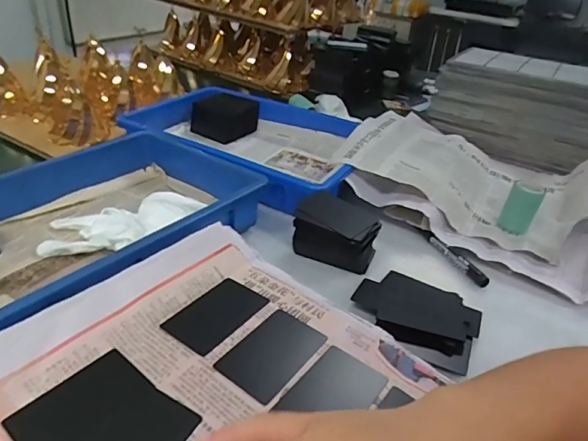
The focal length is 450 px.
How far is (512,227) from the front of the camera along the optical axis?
0.611m

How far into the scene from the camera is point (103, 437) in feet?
1.190

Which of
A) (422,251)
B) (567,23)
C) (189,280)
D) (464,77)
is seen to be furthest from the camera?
(567,23)

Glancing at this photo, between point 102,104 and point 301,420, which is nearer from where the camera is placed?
point 301,420

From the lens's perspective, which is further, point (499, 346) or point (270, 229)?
point (270, 229)

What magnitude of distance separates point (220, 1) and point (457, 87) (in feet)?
1.975

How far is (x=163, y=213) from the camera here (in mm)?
520

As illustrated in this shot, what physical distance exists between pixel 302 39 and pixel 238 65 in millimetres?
190

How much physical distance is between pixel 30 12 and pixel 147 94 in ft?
1.978

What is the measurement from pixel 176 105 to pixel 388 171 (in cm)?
41.1

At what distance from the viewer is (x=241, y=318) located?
395mm

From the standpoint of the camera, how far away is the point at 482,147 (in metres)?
0.810

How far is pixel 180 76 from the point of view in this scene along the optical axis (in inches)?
45.12

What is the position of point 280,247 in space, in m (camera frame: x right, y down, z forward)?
(-0.016, 0.033, 0.543)

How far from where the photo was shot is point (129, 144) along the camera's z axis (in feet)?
2.095

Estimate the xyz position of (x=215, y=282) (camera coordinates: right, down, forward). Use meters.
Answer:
(-0.074, 0.059, 0.430)

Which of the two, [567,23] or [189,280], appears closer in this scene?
[189,280]

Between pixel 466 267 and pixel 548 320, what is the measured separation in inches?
3.82

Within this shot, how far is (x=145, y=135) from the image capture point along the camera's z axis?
25.41 inches

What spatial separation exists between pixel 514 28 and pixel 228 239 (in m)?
2.405

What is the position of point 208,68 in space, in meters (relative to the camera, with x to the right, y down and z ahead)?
(-0.215, -0.384, 1.142)

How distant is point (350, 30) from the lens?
1.061 meters

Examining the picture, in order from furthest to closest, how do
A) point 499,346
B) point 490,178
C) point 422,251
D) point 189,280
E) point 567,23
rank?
point 567,23
point 490,178
point 422,251
point 499,346
point 189,280
